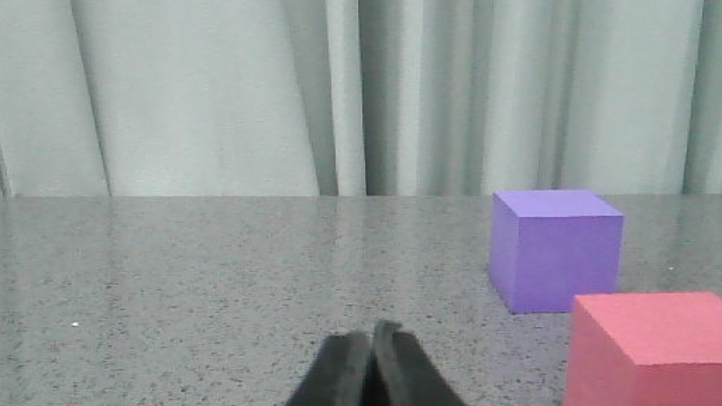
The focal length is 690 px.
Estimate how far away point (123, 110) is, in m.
0.643
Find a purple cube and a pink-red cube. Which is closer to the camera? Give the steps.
Purple cube: pixel (556, 238), depth: about 39.4 cm
Pink-red cube: pixel (681, 398), depth: about 23.5 cm
Comparison: 23.5 < 39.4
Closer: pink-red cube
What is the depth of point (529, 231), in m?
0.392
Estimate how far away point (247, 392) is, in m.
0.323
